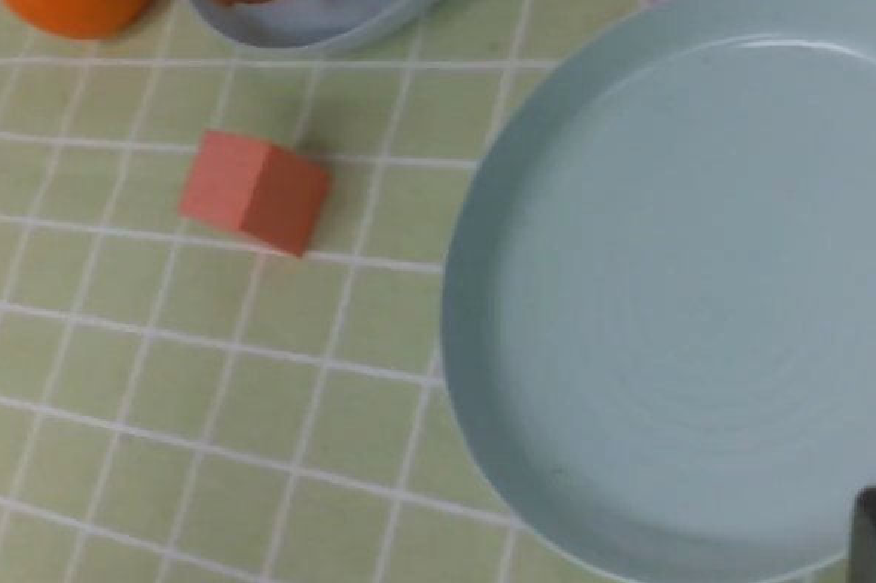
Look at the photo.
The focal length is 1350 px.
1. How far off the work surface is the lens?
358 millimeters
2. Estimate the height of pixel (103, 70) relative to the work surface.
0 millimeters
